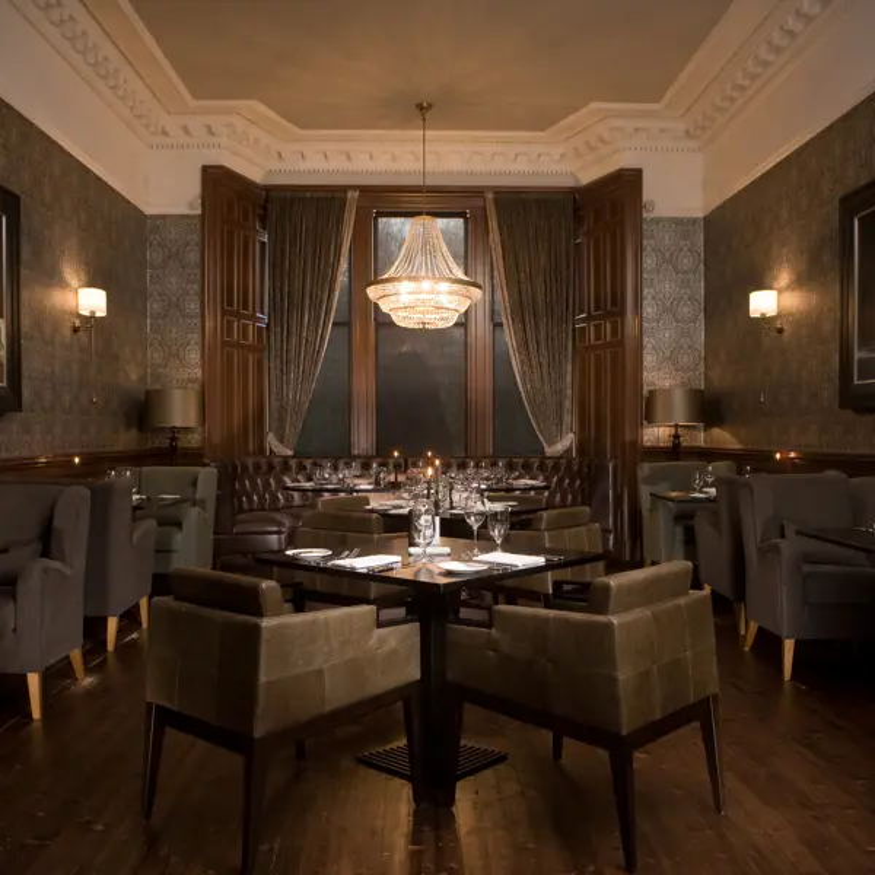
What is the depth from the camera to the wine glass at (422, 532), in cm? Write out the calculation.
Edge pixels: (423, 499), (421, 558)
Physical span across the line of sight ≈ 23.1 cm
Apparent span = √((423 - 421)² + (558 - 499)²) = 59 px
Focal length ≈ 900 px
Depth = focal length × physical span / apparent span = 900 × 23.1 / 59 = 352.4 cm
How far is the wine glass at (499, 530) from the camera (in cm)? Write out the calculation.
Edge pixels: (499, 505), (499, 551)
Physical span across the line of sight ≈ 17.9 cm
Apparent span = 551 - 505 = 46 px
Depth = focal length × physical span / apparent span = 900 × 17.9 / 46 = 350.2 cm
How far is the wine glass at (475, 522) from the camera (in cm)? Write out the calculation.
Edge pixels: (483, 500), (473, 553)
Physical span across the line of sight ≈ 21.7 cm
Apparent span = √((483 - 473)² + (553 - 500)²) = 54 px
Depth = focal length × physical span / apparent span = 900 × 21.7 / 54 = 361.7 cm
